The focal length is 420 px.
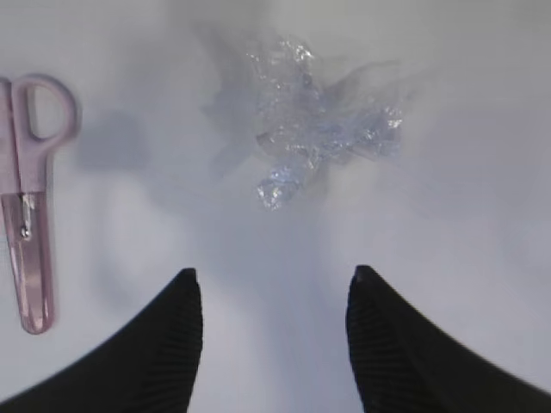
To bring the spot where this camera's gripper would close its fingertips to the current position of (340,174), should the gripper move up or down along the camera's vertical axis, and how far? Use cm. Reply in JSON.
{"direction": "up", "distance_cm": 3.4}

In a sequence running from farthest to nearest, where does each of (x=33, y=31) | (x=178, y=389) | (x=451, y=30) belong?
(x=451, y=30)
(x=33, y=31)
(x=178, y=389)

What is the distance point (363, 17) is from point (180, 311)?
0.190 m

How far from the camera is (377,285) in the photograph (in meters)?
0.103

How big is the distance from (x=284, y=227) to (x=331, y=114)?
6.6 centimetres

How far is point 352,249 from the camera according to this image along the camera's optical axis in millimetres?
234

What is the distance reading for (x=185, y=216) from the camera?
221 millimetres

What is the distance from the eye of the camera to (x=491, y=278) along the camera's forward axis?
24.5 cm

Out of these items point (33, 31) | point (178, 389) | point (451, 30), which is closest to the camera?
point (178, 389)

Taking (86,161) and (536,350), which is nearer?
(86,161)

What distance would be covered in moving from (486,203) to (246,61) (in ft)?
0.511

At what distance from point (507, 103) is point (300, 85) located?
11.9cm

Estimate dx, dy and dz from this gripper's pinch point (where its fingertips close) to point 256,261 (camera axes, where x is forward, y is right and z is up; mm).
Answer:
(106, -10, -13)

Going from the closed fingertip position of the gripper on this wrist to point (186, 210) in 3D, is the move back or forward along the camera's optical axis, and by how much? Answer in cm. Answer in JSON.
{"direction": "forward", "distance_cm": 10.0}

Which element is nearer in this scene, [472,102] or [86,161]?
[86,161]

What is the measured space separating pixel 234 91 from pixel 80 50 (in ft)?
0.253

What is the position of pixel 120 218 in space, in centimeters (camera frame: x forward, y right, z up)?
(21.7, -8.0, -1.5)

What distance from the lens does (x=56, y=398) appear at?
0.205ft

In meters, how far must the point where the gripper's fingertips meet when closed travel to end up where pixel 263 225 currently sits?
0.106

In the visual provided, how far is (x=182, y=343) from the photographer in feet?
0.317

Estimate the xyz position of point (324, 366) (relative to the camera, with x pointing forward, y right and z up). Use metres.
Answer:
(0.235, 0.026, -0.098)

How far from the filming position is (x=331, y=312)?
9.22 inches

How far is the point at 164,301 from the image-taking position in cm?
9.6

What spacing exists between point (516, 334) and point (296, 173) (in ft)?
0.530

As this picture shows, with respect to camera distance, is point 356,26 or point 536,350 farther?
point 536,350

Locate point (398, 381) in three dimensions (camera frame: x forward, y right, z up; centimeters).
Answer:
(7.9, 2.3, -3.6)

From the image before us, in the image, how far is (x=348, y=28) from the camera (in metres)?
0.226
